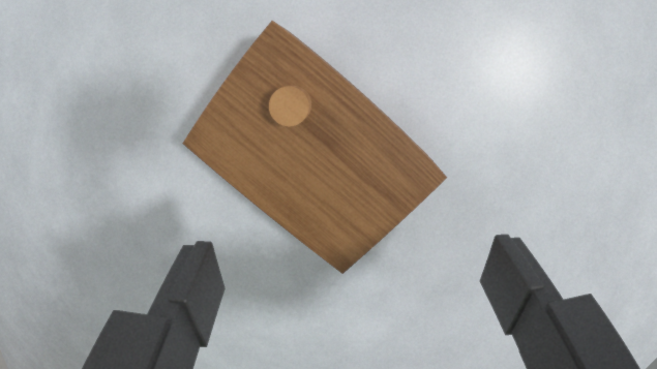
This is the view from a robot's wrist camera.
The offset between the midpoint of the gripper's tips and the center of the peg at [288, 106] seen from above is 6.0 cm.
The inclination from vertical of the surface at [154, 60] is 90 degrees.
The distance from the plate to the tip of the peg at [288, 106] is 0.9 cm.
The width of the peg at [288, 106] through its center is 1.6 cm.
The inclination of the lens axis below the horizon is 70 degrees.
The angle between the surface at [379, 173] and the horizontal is 0 degrees.
